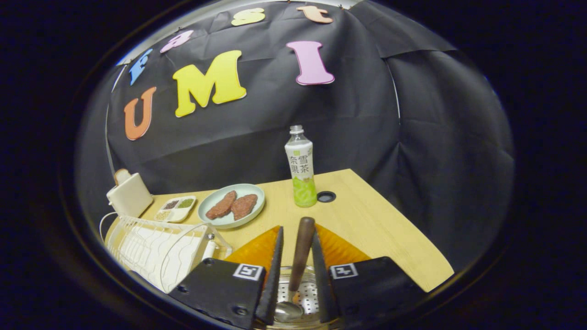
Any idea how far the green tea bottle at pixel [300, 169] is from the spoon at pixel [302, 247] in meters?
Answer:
Best guess: 0.222 m.
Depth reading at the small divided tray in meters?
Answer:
It's 0.350 m away.
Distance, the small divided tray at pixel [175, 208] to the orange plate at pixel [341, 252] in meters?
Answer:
About 0.528 m, straight-line.
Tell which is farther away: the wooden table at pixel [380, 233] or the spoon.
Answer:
The wooden table is the farther one.
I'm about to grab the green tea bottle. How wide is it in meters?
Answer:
roughly 0.050 m
